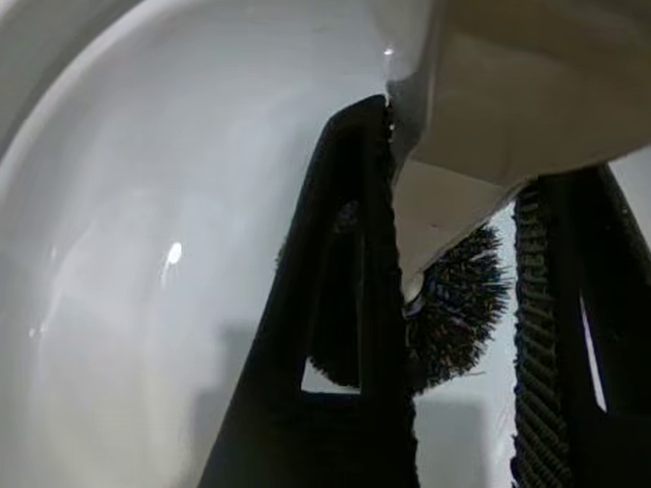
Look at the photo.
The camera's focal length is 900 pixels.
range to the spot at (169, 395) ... 39.6 cm
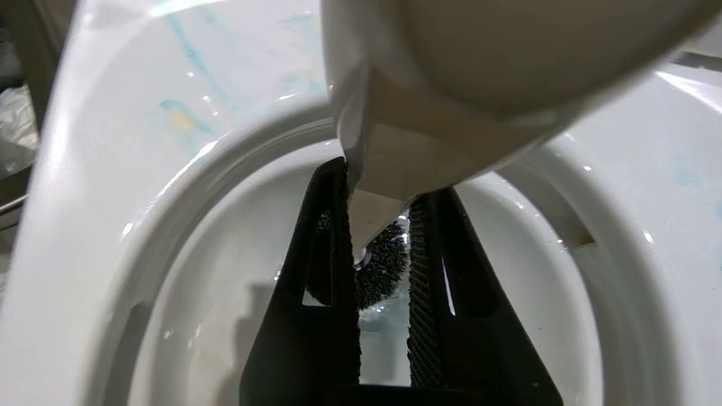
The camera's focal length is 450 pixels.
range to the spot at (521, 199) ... 29.4 cm
